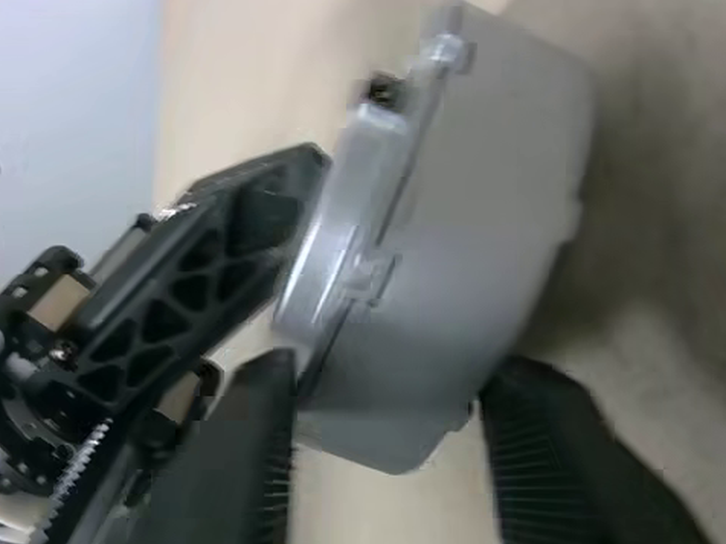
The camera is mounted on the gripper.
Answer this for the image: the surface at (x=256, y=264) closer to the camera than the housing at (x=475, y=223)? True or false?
False.
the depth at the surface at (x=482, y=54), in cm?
8.7
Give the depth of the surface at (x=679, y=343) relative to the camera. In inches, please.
3.6
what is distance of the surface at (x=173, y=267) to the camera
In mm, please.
117
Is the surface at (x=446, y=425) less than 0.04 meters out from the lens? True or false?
False.
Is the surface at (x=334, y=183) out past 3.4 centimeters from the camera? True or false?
True.
